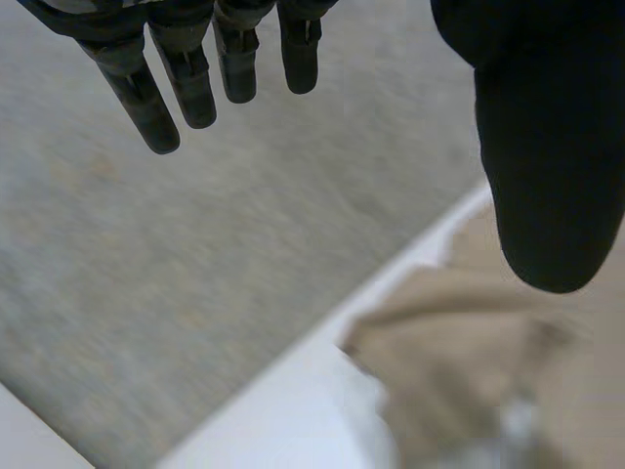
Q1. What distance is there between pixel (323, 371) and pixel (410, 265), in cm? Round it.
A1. 21

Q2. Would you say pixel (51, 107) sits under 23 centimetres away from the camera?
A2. No.

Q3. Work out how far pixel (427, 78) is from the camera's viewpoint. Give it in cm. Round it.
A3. 65

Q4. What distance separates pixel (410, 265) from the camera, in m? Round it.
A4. 0.61

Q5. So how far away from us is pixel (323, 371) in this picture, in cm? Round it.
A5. 54

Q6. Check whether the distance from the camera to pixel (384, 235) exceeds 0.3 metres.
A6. Yes.

